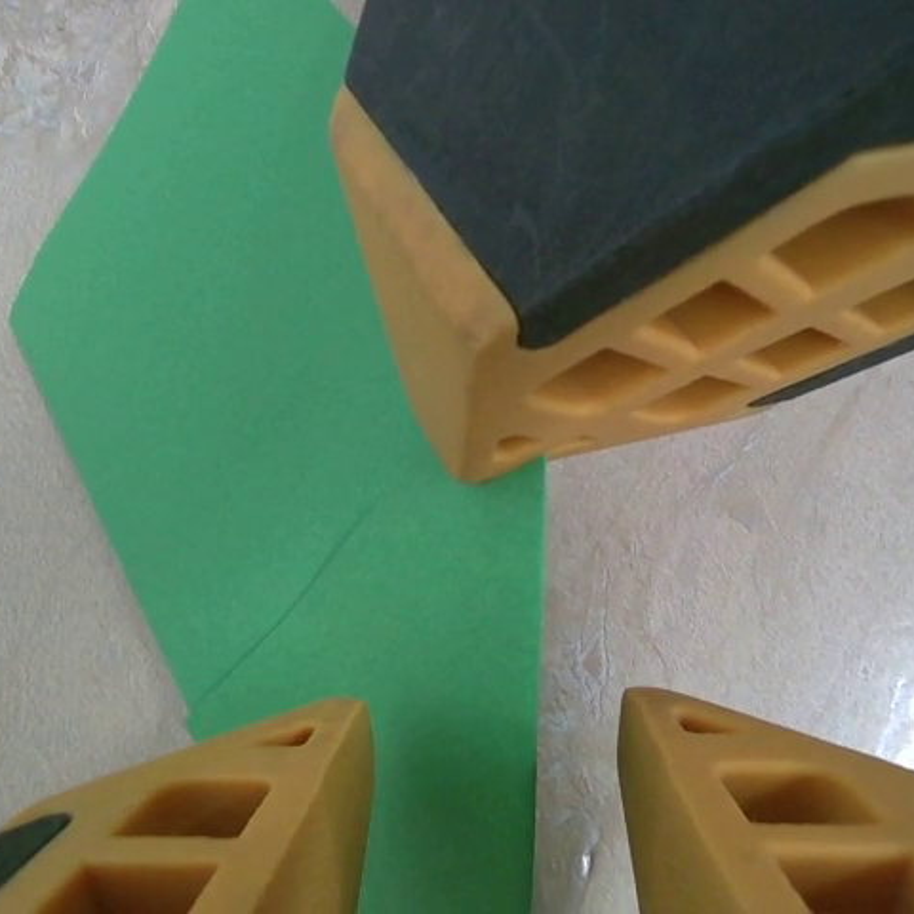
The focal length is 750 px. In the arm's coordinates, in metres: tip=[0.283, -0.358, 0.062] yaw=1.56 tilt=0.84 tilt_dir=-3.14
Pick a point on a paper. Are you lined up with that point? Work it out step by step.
Paper: at (263, 381)
Where the gripper would land if lowered straight down: (491, 728)
Gap right in the image ≈ -0.045 m
Gap up in the image ≈ 0.063 m
Image right, in the arm's axes = (cos(yaw), sin(yaw)) = (cos(1.56), sin(1.56)) = (0.011, 1.000)
Image up, in the arm's axes = (-sin(yaw), cos(yaw)) = (-1.000, 0.011)
Move = gap right * image right + gap up * image up = -0.045 * (0.011, 1.000) + 0.063 * (-1.000, 0.011) = (-0.063, -0.044) m
Target = tip + move = (0.283, -0.358) + (-0.063, -0.044) = (0.220, -0.402) m
Distance to move = sqrt((-0.063)^2 + (-0.044)^2) = 0.077 m
Lined up (within 0.02 m)? 0.077 >= 0.02, so no
